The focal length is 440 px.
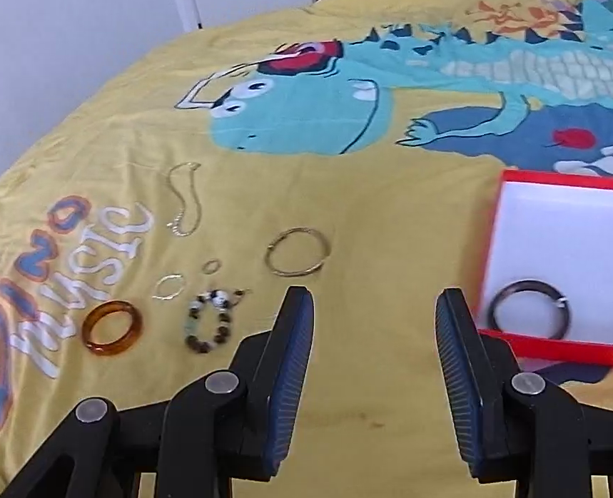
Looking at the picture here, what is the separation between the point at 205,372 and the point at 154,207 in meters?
0.294

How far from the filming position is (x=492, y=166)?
49.6cm

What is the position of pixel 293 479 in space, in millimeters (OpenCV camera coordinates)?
(-16, 179, 308)

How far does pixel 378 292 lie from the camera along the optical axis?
42.0 centimetres

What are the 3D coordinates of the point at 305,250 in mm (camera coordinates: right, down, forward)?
(-1, 1, 487)

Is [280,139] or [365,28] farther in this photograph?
[365,28]

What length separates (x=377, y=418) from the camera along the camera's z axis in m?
0.330

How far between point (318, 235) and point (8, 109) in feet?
5.302

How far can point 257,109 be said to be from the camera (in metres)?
0.754

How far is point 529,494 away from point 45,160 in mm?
1027

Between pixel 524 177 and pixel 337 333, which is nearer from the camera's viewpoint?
pixel 337 333

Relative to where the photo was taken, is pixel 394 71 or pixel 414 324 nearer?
pixel 414 324

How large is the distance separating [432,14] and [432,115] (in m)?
0.514

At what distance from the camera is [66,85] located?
168.0 centimetres

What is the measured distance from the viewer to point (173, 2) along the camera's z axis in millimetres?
2248

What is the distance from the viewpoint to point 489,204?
0.457 metres

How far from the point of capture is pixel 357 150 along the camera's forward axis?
0.594m
